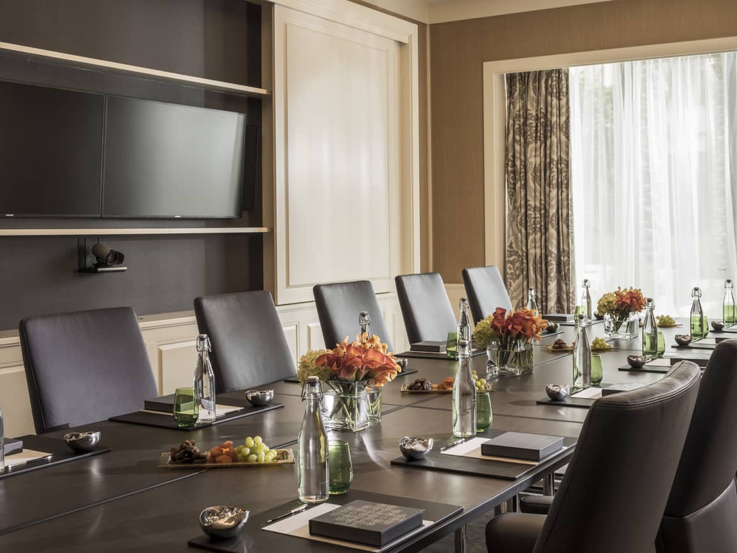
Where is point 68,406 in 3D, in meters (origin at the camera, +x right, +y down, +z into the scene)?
(-0.90, 0.39, 2.62)

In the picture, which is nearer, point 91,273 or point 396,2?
point 91,273

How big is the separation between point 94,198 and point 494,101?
336 centimetres

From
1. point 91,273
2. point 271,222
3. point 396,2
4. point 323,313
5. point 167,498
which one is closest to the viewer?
point 167,498

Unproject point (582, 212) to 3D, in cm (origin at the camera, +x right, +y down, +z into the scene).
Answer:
(166, -49, 663)

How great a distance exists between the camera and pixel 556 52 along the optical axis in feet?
20.7

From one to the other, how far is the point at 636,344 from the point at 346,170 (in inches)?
107

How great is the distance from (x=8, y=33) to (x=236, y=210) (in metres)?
1.62

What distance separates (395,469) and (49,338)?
1310 mm

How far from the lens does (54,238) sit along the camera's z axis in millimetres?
4310

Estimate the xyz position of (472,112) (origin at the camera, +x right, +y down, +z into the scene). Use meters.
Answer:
(0.81, -1.28, 6.71)

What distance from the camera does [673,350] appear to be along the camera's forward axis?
3516mm

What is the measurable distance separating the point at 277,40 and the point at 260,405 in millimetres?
3258

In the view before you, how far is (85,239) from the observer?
4.45 m

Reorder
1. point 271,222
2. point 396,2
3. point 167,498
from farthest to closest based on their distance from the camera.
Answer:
point 396,2
point 271,222
point 167,498

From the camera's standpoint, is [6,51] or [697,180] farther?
[697,180]

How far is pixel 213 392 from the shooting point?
236cm

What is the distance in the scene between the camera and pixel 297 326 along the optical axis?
5448 mm

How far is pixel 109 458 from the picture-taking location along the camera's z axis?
2.02 m

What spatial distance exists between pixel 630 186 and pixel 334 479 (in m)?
5.33

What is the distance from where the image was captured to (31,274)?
4216 mm

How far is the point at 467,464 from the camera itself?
1.84 meters
